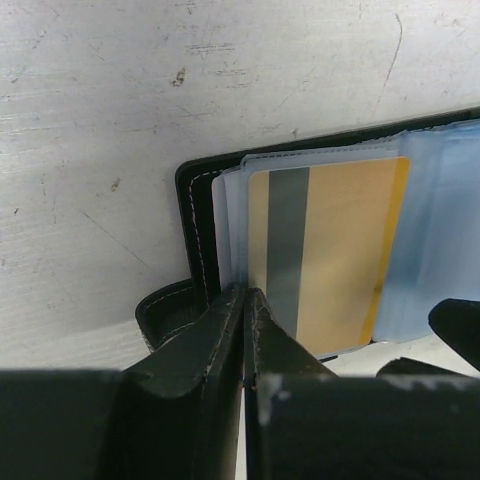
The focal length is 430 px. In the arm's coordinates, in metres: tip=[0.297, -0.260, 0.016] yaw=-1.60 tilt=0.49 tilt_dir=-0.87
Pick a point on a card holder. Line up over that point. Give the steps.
Card holder: pixel (172, 305)
Where the gripper would land: (238, 282)
Gap right in the picture ≈ -0.024 m
Gap up in the picture ≈ -0.001 m
Picture right, in the arm's axes = (cos(yaw), sin(yaw)) = (cos(-1.60), sin(-1.60)) = (-0.029, -1.000)
Picture up, in the arm's axes = (-sin(yaw), cos(yaw)) = (1.000, -0.029)
Move = gap right × picture right + gap up × picture up = -0.024 × (-0.029, -1.000) + (-0.001) × (1.000, -0.029) = (0.000, 0.024) m
Goal = tip + move = (0.297, -0.260) + (0.000, 0.024) = (0.297, -0.236) m
Length of the move = √(0.000² + 0.024²) = 0.024 m
Lined up to begin with (within 0.02 m)? 0.024 ≥ 0.02, so no
